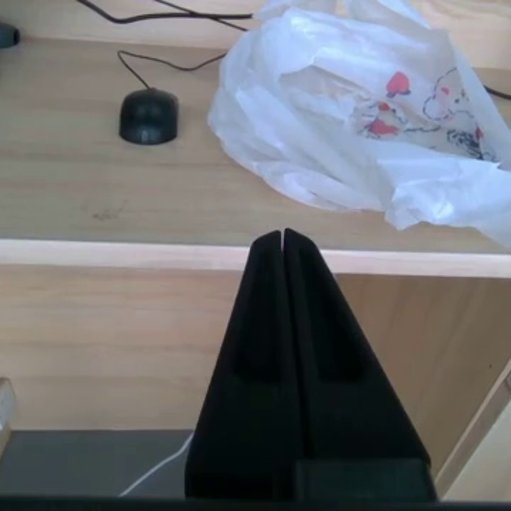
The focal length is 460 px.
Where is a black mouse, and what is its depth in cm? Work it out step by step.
Location: (151, 104)
Edge pixels: (119, 116), (176, 116)
Size in the image = 176 - 119 = 57 px
Actual size ~ 5.0 cm
Depth = focal length * actual size / size in the image = 460 * 5.0 / 57 = 40.4 cm
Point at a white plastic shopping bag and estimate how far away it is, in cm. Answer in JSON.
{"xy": [355, 115], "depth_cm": 50.1}
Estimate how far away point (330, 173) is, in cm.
31.8
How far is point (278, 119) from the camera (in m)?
0.341
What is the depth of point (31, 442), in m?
1.210
